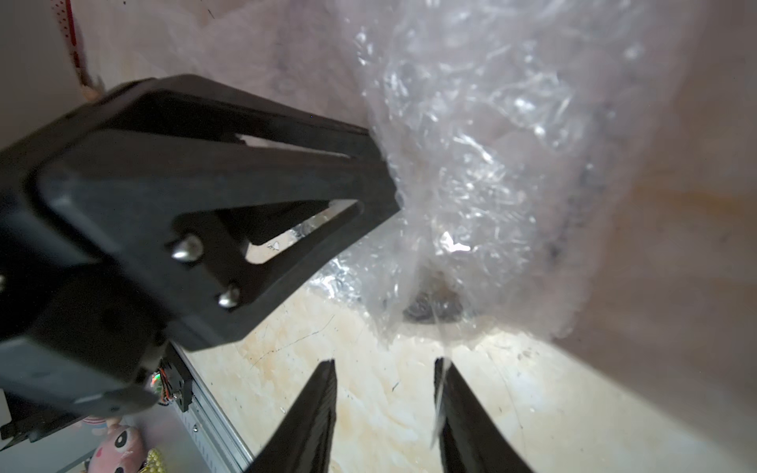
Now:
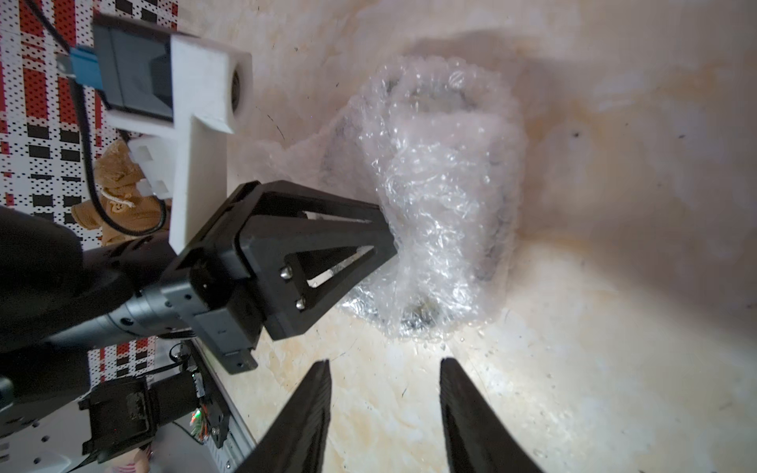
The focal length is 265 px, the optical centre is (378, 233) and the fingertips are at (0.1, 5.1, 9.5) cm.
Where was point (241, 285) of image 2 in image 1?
[85, 278]
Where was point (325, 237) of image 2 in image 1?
[262, 181]
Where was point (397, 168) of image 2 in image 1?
[414, 33]
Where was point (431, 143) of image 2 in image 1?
out of view
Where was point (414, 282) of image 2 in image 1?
[427, 261]
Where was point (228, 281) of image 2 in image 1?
[46, 275]
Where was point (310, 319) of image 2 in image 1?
[250, 318]
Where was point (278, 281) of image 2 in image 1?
[168, 266]
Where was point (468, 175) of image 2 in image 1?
[575, 43]
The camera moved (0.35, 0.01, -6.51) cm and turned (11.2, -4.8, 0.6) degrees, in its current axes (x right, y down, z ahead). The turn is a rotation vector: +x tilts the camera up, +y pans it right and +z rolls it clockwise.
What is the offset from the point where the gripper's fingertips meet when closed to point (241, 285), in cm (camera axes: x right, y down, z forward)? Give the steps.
Match in image 1: (85, 278)
Lens distortion: small
Without the rotation = (85, 278) rotated by (-11.2, 4.8, -0.6) degrees = (118, 330)
Disparity in x = 118 - 241 = -123 px
Pixels from centre = 118 - 378 = -260 px
Depth = (focal length · move right - pixels from centre · move ahead) / disparity = (265 · 0.35 - (-260) · (-6.51)) / (-123) = (92.75 - 1692.6) / (-123) = -1599.85 / (-123) = 13.0 cm
Right of the camera ≈ -6.8 cm
Down from the camera ≈ 2.4 cm
From the fingertips = (right, down, depth) - fingertips = (-6.8, 2.4, 13.0) - (0.1, 5.1, 9.5) = (-6.9, -2.7, 3.5) cm
Between the fingers? no
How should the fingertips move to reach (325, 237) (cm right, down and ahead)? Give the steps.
Match in image 1: (262, 181)
Lens distortion: small
Without the rotation = (262, 181) rotated by (-11.2, 4.8, -0.6) degrees = (289, 235)
Disparity in x = 289 - 325 = -36 px
Pixels from centre = 289 - 378 = -89 px
Depth = (focal length · move right - pixels from centre · move ahead) / disparity = (265 · 0.35 - (-89) · (-6.51)) / (-36) = (92.75 - 579.39) / (-36) = -486.64 / (-36) = 13.5 cm
Right of the camera = (x - centre x) · depth / focal length = (325 - 378) · 13.5 / 265 = -2.7 cm
Down from the camera = (y - centre y) · depth / focal length = (237 - 233) · 13.5 / 265 = 0.2 cm
From the fingertips = (right, down, depth) - fingertips = (-2.7, 0.2, 13.5) - (0.1, 5.1, 9.5) = (-2.8, -4.9, 4.0) cm
Between the fingers? no
